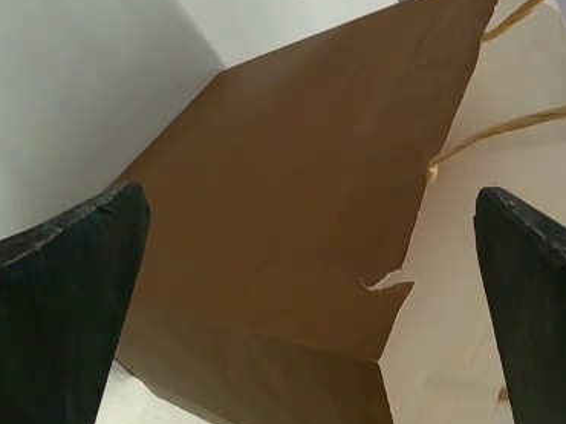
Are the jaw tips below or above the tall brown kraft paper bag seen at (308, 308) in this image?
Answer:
Above.
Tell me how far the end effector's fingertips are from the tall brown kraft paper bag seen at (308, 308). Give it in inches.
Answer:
Roughly 3.1 inches.
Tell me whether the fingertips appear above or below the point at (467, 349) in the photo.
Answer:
Above.
